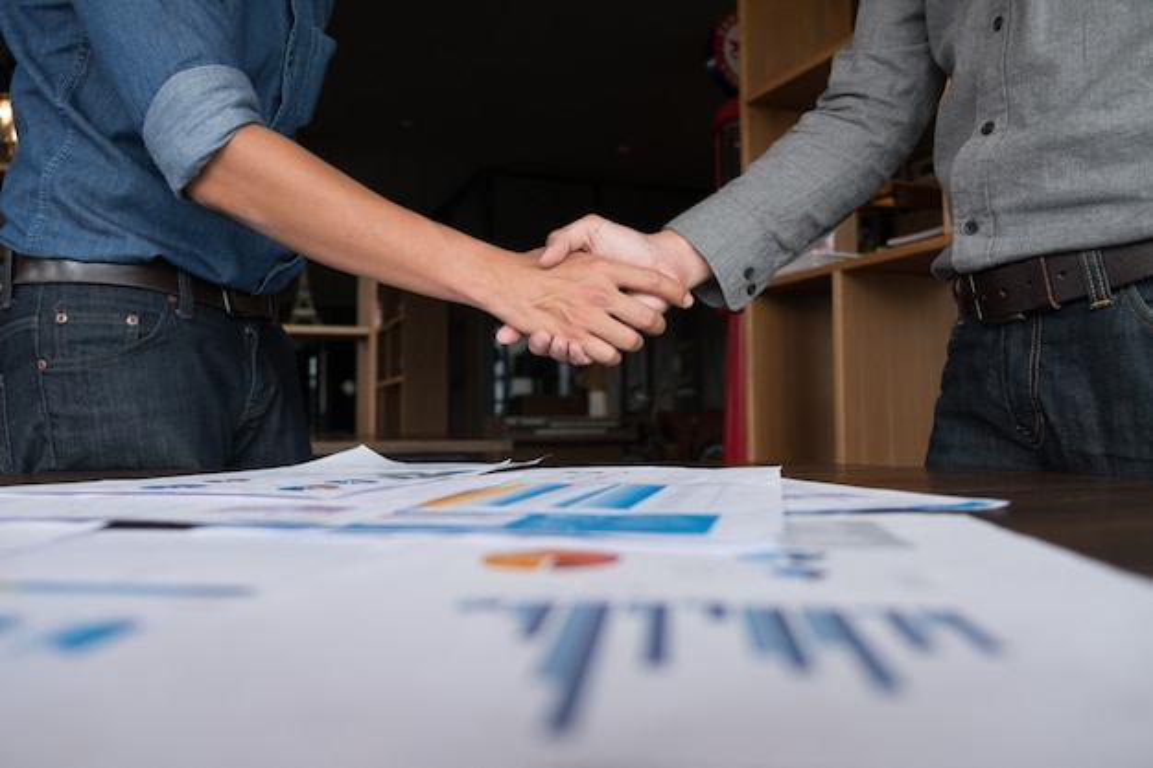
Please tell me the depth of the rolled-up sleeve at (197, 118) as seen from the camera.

approximately 109.0 cm

